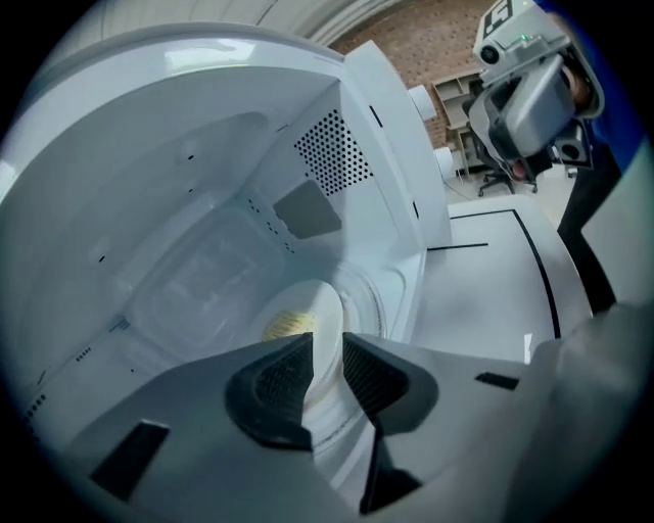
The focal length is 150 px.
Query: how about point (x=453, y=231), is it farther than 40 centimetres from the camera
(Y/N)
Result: N
